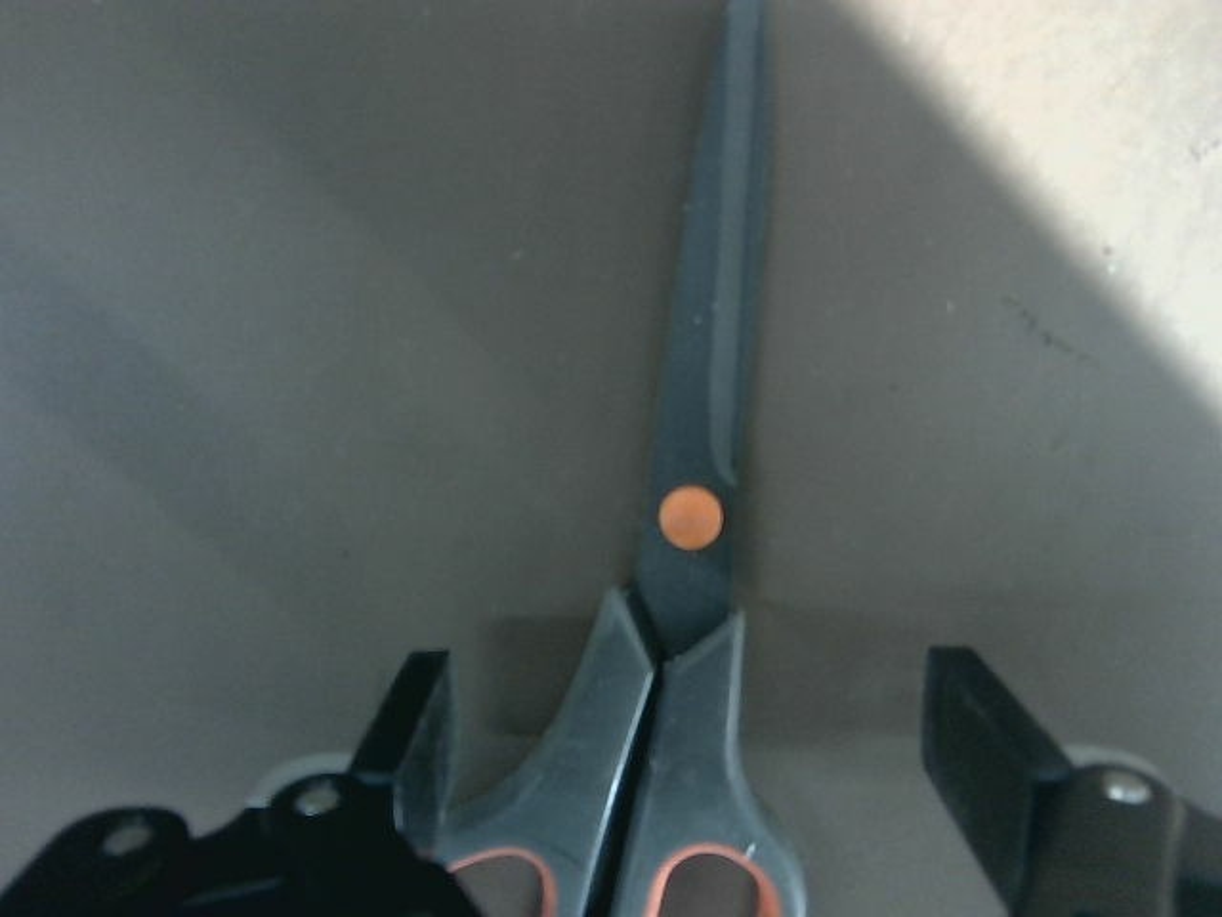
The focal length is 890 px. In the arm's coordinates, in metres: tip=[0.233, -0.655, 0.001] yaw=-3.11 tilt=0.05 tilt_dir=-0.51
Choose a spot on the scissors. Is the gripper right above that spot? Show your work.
Scissors: at (684, 554)
Spot straight below the gripper: (690, 672)
Offset right in the picture ≈ -0.001 m
Offset up in the picture ≈ 0.024 m
Picture right, in the arm's axes = (cos(yaw), sin(yaw)) = (cos(-3.11), sin(-3.11)) = (-1.000, -0.032)
Picture up, in the arm's axes = (-sin(yaw), cos(yaw)) = (0.032, -1.000)
Move = offset right · picture right + offset up · picture up = -0.001 · (-1.000, -0.032) + 0.024 · (0.032, -1.000) = (0.002, -0.024) m
Target = tip + move = (0.233, -0.655) + (0.002, -0.024) = (0.235, -0.679) m
Distance to move = √(0.002² + (-0.024)²) = 0.024 m
Lined up (within 0.02 m)? 0.024 ≥ 0.02, so no
